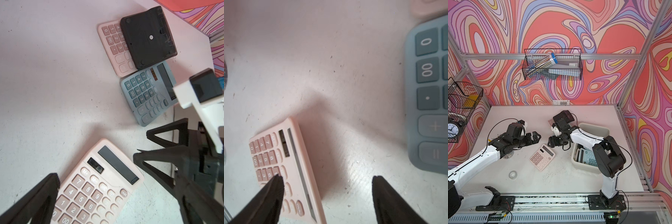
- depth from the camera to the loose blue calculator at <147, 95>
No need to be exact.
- 310 millimeters
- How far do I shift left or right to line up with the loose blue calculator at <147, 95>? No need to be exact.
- right: 80 millimeters
